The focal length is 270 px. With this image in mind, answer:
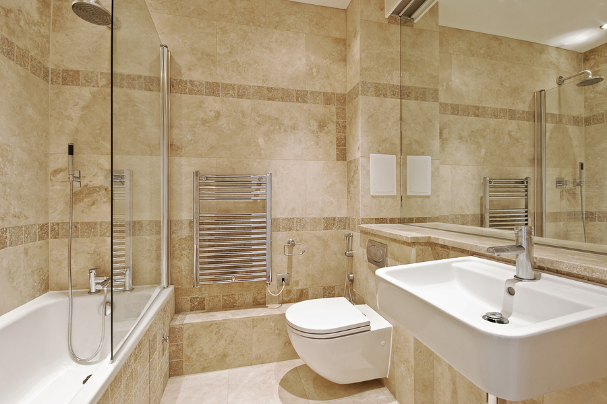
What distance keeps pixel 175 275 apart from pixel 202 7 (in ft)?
6.17

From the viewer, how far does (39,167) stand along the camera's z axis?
62.9 inches

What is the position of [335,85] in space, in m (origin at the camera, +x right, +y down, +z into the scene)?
(0.25, -0.92, 2.12)

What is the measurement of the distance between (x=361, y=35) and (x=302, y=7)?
53 cm

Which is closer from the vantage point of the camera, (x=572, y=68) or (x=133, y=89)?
(x=572, y=68)

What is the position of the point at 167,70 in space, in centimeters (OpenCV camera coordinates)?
(-90, -87, 179)

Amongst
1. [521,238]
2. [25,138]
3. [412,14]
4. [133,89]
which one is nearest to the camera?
[521,238]

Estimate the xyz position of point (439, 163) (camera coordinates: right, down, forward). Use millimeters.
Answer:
(833, -238, 1654)

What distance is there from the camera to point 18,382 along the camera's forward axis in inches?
48.8

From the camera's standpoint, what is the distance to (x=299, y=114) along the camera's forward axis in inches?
80.7

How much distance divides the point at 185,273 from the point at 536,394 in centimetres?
184

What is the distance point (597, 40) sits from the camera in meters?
0.90

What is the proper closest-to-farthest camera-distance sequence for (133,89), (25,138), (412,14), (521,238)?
(521,238) → (133,89) → (25,138) → (412,14)

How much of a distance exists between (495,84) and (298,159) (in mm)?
1241

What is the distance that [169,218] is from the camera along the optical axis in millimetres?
1836

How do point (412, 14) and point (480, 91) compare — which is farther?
point (412, 14)

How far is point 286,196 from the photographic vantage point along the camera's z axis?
2023 millimetres

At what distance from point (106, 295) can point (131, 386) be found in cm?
47

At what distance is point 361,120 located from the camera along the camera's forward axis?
1896 millimetres

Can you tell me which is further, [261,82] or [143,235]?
[261,82]

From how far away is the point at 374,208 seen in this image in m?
1.92

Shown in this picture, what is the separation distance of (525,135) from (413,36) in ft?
3.90

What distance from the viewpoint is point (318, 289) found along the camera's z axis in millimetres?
2082
